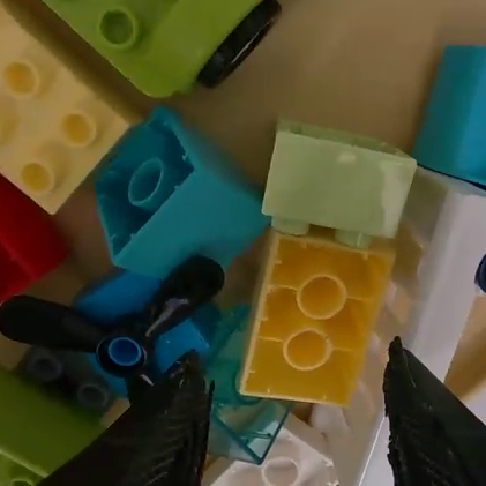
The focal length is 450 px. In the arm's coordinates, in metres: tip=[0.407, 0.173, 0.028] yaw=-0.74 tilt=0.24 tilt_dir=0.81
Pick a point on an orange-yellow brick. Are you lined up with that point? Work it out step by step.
Orange-yellow brick: at (307, 354)
Where the gripper would land: (287, 335)
Error right in the image ≈ 0.005 m
Error up in the image ≈ -0.007 m
Image right, in the arm's axes = (cos(yaw), sin(yaw)) = (cos(-0.74), sin(-0.74)) = (0.738, -0.674)
Image up, in the arm's axes = (-sin(yaw), cos(yaw)) = (0.674, 0.738)
Move = error right × image right + error up × image up = 0.005 × (0.738, -0.674) + (-0.007) × (0.674, 0.738) = (-0.001, -0.009) m
New position = tip + move = (0.407, 0.173) + (-0.001, -0.009) = (0.406, 0.164) m
Length of the move = √((-0.001)² + (-0.009)²) = 0.009 m
Lined up (within 0.02 m)? 0.009 < 0.02, so yes
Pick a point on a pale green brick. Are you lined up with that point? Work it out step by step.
Pale green brick: at (339, 180)
Where the gripper would land: (287, 335)
Error right in the image ≈ 0.011 m
Error up in the image ≈ 0.040 m
Image right, in the arm's axes = (cos(yaw), sin(yaw)) = (cos(-0.74), sin(-0.74)) = (0.738, -0.674)
Image up, in the arm's axes = (-sin(yaw), cos(yaw)) = (0.674, 0.738)
Move = error right × image right + error up × image up = 0.011 × (0.738, -0.674) + 0.040 × (0.674, 0.738) = (0.035, 0.022) m
New position = tip + move = (0.407, 0.173) + (0.035, 0.022) = (0.442, 0.195) m
Length of the move = √(0.035² + 0.022²) = 0.041 m
Lined up (within 0.02 m)? 0.041 ≥ 0.02, so no
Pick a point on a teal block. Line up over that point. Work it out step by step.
Teal block: at (172, 192)
Where the gripper would land: (287, 335)
Error right in the image ≈ -0.027 m
Error up in the image ≈ 0.036 m
Image right, in the arm's axes = (cos(yaw), sin(yaw)) = (cos(-0.74), sin(-0.74)) = (0.738, -0.674)
Image up, in the arm's axes = (-sin(yaw), cos(yaw)) = (0.674, 0.738)
Move = error right × image right + error up × image up = -0.027 × (0.738, -0.674) + 0.036 × (0.674, 0.738) = (0.004, 0.045) m
New position = tip + move = (0.407, 0.173) + (0.004, 0.045) = (0.411, 0.218) m
Length of the move = √(0.004² + 0.045²) = 0.045 m
Already lined up (within 0.02 m)? 0.045 ≥ 0.02, so no
